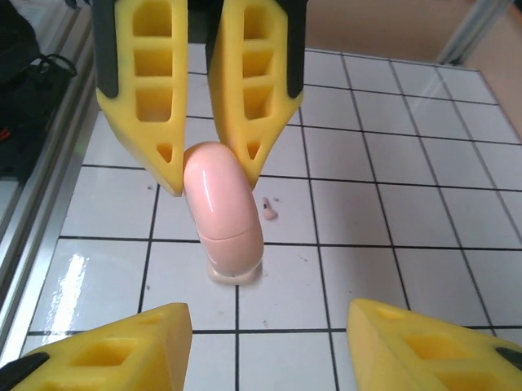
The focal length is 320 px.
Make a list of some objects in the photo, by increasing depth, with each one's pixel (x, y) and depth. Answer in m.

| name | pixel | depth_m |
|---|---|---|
| small pink object | [221, 203] | 0.096 |
| small pink object | [269, 213] | 0.402 |

